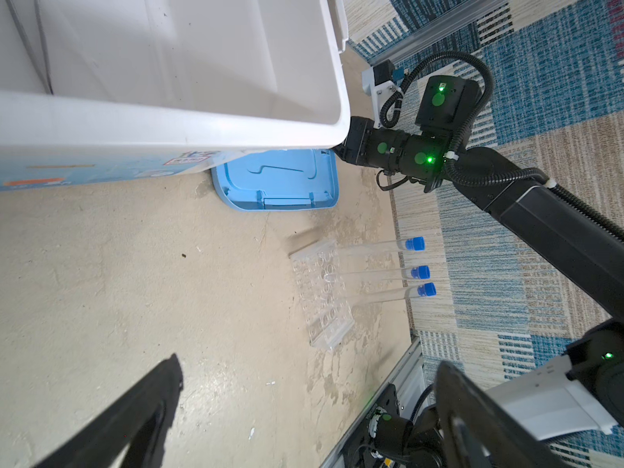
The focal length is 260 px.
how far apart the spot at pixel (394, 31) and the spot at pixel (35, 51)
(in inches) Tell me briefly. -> Looks like 27.8 in.
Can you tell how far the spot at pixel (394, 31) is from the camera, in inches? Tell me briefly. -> Approximately 25.4 in.
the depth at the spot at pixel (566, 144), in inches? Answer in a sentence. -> Its depth is about 20.7 in.
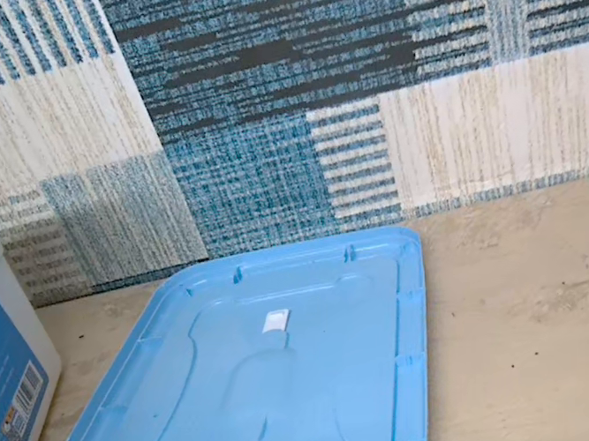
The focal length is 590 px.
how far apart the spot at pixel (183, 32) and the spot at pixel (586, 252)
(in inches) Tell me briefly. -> Looks like 15.3 in.
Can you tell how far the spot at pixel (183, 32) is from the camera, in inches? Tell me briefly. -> Approximately 23.1 in.
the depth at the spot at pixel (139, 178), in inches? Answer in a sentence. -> Its depth is about 25.4 in.
